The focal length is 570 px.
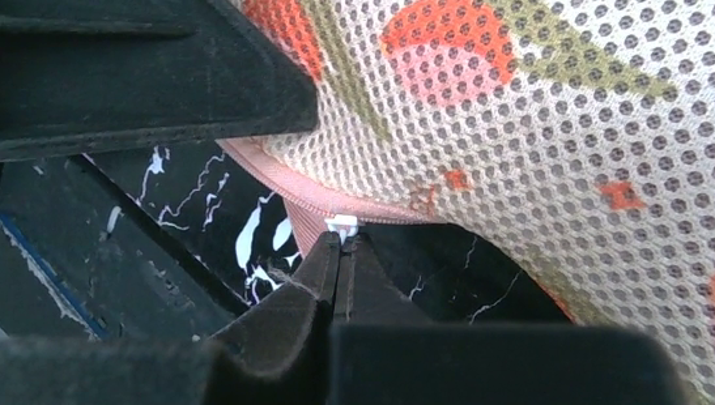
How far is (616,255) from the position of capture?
0.348ft

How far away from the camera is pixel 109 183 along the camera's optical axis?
27.9cm

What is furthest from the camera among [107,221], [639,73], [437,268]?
[107,221]

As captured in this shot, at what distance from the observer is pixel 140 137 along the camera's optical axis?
4.69 inches

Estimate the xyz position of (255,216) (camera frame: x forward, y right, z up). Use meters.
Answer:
(0.222, -0.039, -0.005)

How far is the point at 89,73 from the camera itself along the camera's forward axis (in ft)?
0.376

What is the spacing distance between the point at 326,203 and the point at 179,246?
0.133m

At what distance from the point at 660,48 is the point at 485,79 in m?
0.033

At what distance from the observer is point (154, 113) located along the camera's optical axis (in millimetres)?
122

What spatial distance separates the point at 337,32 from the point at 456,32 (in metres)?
0.030

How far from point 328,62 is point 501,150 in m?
0.047

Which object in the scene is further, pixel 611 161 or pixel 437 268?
pixel 437 268

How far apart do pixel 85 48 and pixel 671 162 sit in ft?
0.374

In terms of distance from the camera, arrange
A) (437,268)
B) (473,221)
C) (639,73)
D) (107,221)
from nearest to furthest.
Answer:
(639,73)
(473,221)
(437,268)
(107,221)

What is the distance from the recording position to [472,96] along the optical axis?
0.381 feet

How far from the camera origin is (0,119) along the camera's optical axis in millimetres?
109

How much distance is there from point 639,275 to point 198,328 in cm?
19.1

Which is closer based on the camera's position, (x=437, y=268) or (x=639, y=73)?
(x=639, y=73)

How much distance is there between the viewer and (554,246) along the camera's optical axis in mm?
113

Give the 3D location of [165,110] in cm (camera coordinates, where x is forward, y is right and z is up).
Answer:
(12.3, -4.1, 2.0)

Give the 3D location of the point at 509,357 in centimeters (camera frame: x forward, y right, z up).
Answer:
(3.3, 0.9, -0.9)

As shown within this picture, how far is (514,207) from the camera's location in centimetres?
11.6

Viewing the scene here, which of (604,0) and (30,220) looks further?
(30,220)
